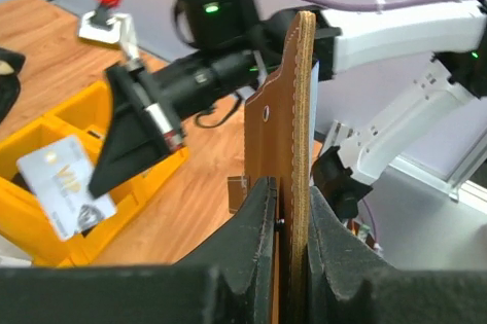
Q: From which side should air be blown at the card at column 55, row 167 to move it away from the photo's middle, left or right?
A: right
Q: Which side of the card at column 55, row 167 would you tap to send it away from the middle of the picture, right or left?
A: right
